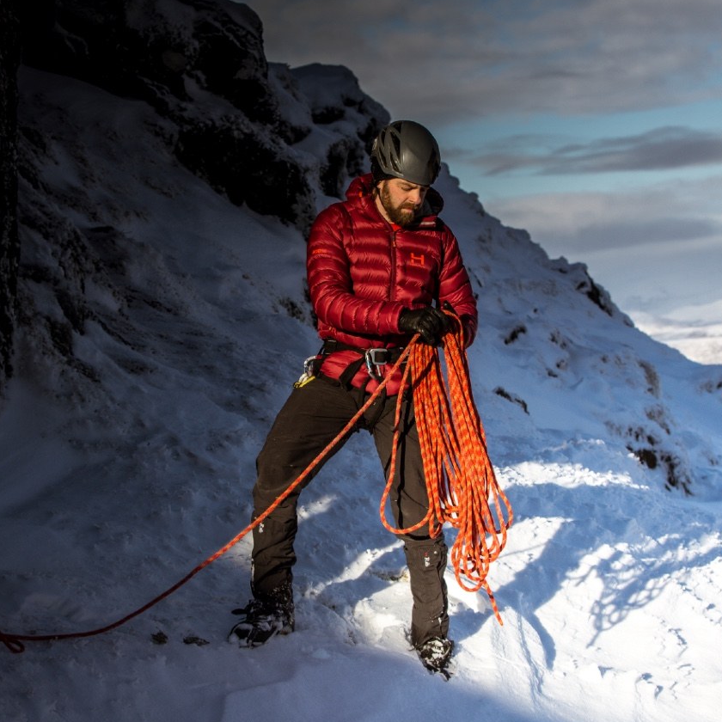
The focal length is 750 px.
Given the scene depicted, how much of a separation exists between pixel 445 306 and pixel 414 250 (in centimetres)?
31

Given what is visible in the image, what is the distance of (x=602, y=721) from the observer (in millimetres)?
3585

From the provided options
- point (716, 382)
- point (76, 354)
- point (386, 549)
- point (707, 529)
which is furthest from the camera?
point (716, 382)

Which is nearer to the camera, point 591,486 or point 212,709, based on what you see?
point 212,709

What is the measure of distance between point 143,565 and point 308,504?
1811 millimetres

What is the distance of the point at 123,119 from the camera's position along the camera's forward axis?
1526 cm

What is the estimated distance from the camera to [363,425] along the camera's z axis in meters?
3.75

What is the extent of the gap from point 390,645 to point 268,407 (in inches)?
162

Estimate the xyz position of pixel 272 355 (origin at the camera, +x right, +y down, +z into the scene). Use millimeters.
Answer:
(-1105, -69, 9348)

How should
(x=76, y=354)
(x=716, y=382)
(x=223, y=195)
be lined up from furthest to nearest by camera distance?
(x=716, y=382)
(x=223, y=195)
(x=76, y=354)

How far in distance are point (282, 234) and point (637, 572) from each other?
11.3 m

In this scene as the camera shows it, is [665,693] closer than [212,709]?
No

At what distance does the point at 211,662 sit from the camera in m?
3.36

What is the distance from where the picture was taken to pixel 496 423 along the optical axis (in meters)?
10.9

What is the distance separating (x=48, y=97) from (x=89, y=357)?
33.9ft

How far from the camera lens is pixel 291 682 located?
3.29 m

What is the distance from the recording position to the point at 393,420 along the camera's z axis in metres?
3.69

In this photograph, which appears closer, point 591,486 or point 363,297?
point 363,297

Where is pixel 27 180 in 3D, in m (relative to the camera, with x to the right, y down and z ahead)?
(-4.51, -2.44, 10.05)

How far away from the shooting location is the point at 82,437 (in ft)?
19.3

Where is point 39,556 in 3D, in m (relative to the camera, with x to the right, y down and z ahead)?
(-1.81, 1.10, 4.17)

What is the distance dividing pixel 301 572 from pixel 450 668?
124 cm

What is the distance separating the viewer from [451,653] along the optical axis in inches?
150
